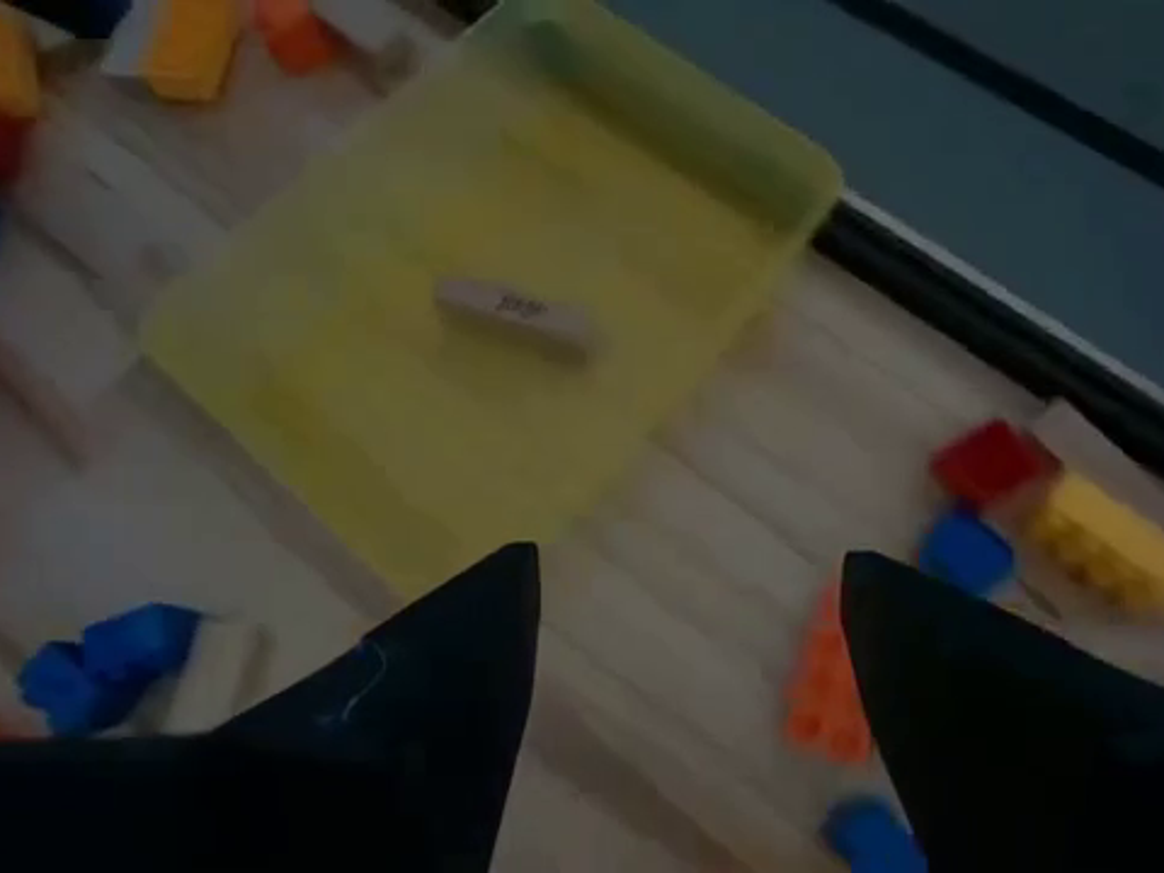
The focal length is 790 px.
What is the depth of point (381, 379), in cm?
38.4
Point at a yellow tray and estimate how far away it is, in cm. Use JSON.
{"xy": [566, 173], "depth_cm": 42.0}
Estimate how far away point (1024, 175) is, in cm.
140.3
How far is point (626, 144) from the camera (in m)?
0.42
